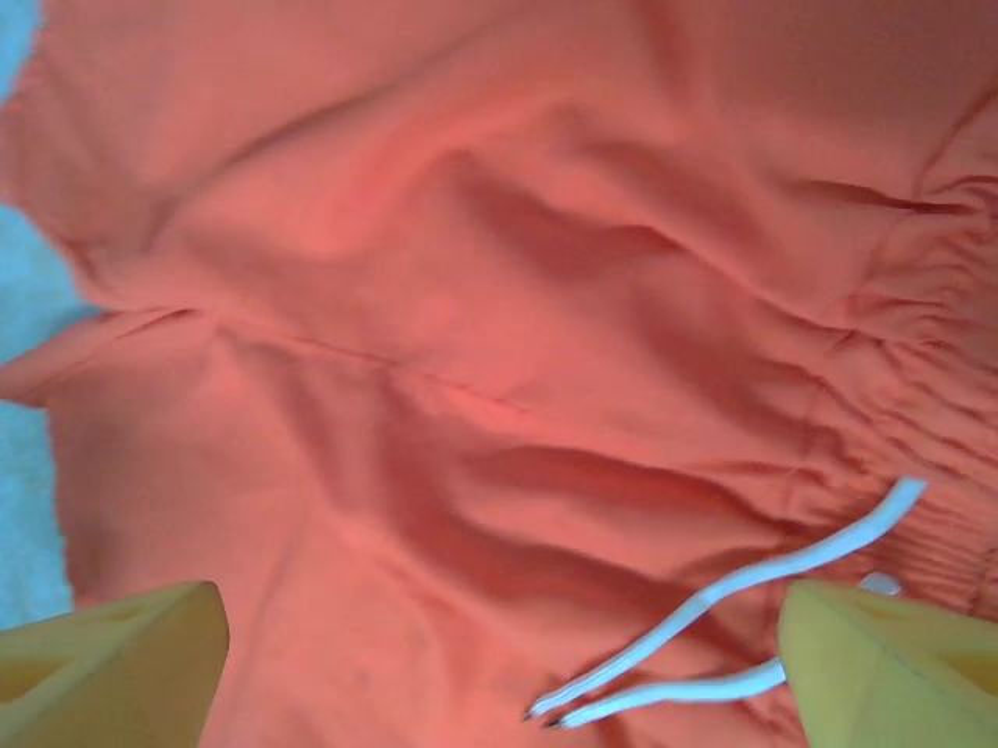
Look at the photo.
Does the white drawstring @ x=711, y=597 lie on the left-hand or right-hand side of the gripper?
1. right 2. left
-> 1
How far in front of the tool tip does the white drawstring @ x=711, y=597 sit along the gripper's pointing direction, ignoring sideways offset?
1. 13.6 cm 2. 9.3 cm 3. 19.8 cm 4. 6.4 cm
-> 4
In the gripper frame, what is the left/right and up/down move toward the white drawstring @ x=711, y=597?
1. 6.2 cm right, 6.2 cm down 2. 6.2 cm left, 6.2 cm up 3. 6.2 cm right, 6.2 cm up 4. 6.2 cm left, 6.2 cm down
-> 1
